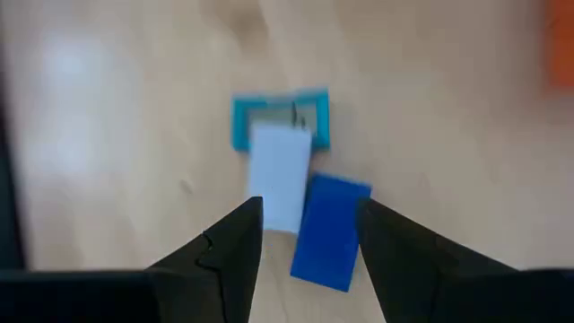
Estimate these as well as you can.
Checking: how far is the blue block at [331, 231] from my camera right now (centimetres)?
Around 17.3 centimetres.
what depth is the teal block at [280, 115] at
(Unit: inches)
I'd say 7.7 inches.
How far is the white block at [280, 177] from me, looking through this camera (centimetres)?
Looks like 17.6 centimetres.
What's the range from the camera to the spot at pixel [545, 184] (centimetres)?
It's roughly 16.8 centimetres from the lens.
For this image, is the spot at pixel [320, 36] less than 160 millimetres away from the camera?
no
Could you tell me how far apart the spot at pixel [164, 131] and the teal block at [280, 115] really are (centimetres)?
About 9.4 centimetres.
